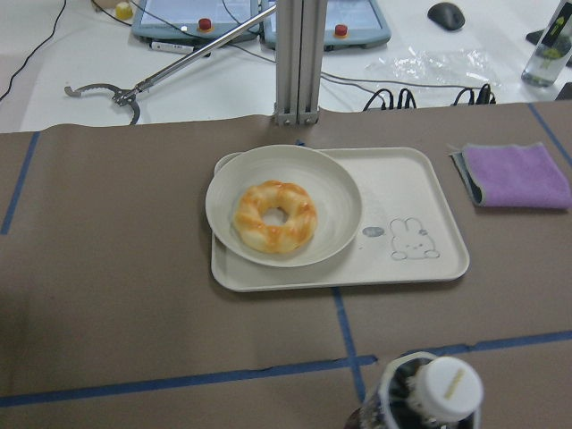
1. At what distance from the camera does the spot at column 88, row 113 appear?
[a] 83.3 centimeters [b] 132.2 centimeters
a
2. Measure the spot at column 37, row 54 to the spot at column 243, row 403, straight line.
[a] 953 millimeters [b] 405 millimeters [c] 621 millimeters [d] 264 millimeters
a
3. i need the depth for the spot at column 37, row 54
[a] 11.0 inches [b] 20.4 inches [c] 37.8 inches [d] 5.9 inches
c
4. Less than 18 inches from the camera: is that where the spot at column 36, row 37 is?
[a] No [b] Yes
a
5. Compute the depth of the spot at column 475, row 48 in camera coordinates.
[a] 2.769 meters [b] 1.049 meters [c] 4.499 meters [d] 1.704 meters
b
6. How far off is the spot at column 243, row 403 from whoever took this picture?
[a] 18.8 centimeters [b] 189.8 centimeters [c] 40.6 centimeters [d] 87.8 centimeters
c
